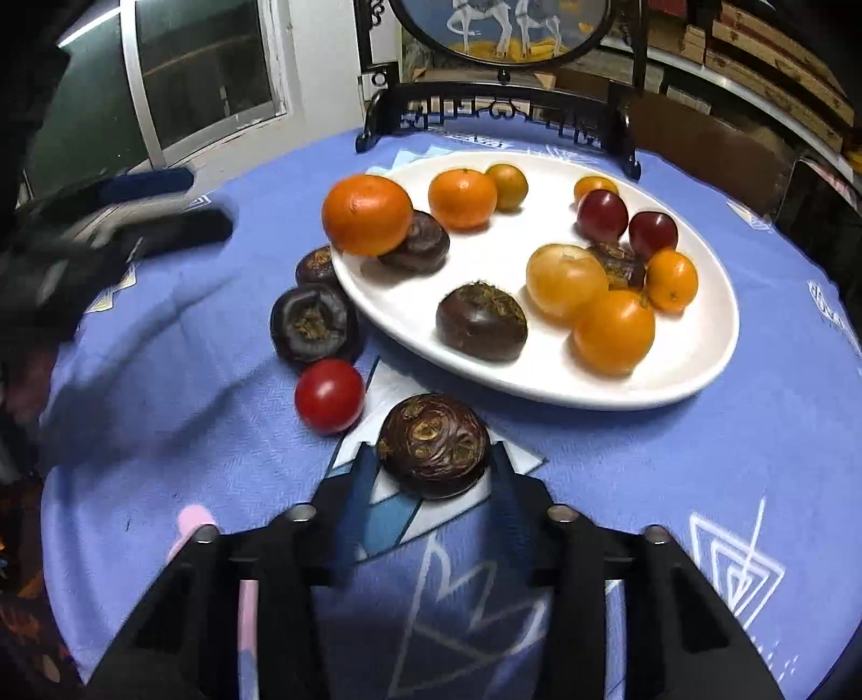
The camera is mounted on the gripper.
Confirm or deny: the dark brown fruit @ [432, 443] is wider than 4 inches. No
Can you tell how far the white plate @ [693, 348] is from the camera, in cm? 13.8 centimetres
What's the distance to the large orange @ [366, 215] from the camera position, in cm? 13.6 centimetres
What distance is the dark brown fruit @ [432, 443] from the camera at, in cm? 11.1 centimetres
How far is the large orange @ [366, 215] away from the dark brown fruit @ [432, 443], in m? 0.102 metres
